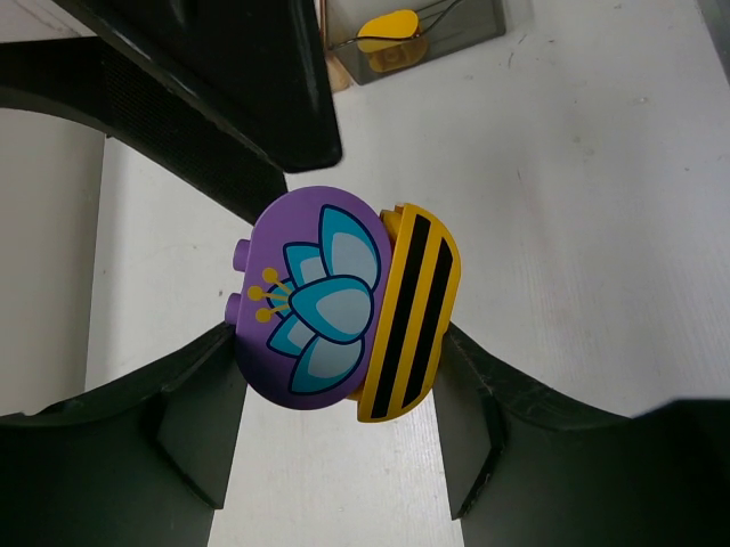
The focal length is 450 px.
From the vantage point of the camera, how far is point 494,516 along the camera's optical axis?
8.0 cm

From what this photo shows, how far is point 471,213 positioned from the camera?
392mm

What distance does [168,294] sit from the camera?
1.727ft

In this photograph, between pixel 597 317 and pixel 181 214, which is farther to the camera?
pixel 181 214

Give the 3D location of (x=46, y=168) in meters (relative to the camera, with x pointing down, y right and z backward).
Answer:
(-0.144, -0.407, -0.582)

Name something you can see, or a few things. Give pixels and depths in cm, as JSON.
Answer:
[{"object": "yellow striped brick", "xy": [413, 310], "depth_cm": 12.3}, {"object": "purple brick", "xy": [306, 310], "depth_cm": 12.2}]

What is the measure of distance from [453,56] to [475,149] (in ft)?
0.35

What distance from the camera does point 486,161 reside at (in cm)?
39.7

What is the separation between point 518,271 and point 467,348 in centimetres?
27.4

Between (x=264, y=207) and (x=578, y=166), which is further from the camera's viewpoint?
(x=578, y=166)

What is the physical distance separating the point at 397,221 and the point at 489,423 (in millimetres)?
60

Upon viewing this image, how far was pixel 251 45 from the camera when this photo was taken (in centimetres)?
8.0

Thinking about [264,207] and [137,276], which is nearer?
[264,207]

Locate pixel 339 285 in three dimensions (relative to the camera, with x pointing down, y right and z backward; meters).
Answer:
(0.002, -0.005, -0.121)

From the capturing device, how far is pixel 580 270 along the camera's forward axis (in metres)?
0.35

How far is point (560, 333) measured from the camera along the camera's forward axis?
0.34m

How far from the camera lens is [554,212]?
36.3 centimetres
